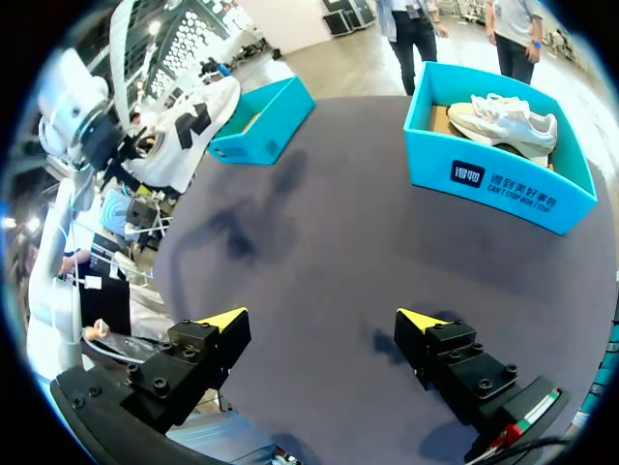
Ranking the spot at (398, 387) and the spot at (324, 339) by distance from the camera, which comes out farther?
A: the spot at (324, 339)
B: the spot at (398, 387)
A: the spot at (324, 339)
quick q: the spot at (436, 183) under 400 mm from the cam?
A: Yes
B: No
A: Yes
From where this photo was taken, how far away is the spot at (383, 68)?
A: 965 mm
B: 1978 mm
B: 1978 mm
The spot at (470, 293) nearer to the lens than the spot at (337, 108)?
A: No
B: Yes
B: Yes
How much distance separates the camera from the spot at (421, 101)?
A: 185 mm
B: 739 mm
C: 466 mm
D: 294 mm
D: 294 mm
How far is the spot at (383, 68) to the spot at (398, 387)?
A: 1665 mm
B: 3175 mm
B: 3175 mm
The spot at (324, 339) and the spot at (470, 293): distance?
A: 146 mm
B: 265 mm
B: 265 mm
